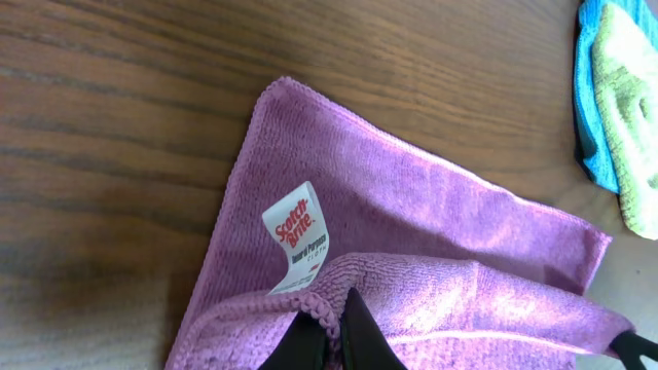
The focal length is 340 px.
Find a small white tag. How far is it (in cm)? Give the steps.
Position in the image: (297, 235)
Edges: (273, 239), (327, 233)
Size in pixels = sqrt((327 - 273)**2 + (239 - 233)**2) = 54 px
True size ~ 2.4 cm
Depth = focal length * true size / size in pixels = 340 * 2.4 / 54 = 15.1 cm
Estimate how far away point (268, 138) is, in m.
0.142
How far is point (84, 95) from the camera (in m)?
0.109
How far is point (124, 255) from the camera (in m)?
0.113
